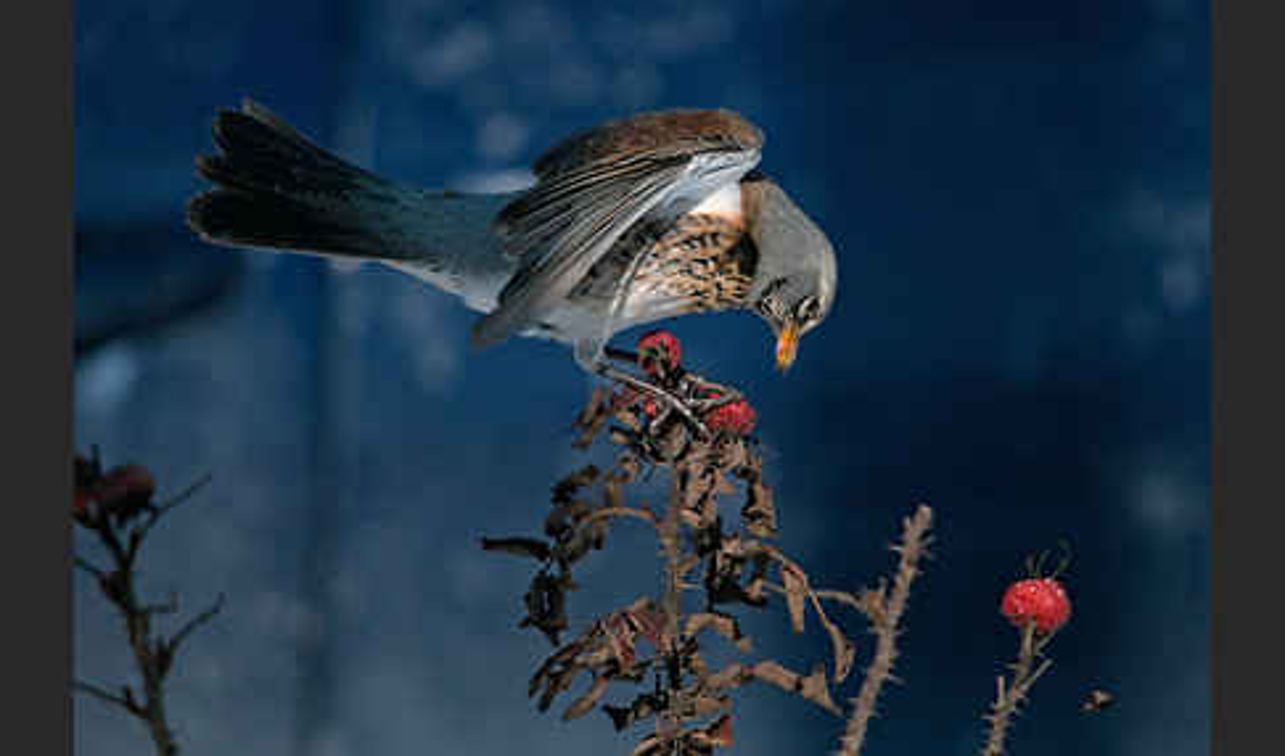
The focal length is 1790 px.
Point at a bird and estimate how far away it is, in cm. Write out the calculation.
Position in the image: (545, 233)
Opposite edges: (196, 196), (831, 255)
Apparent span = sqrt((831 - 196)^2 + (255 - 196)^2) = 638 px
Physical span: about 22.0 cm
Depth = focal length * physical span / apparent span = 1790 * 22.0 / 638 = 61.7 cm
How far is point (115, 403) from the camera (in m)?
0.607
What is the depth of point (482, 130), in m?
0.805
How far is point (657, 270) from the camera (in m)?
0.634
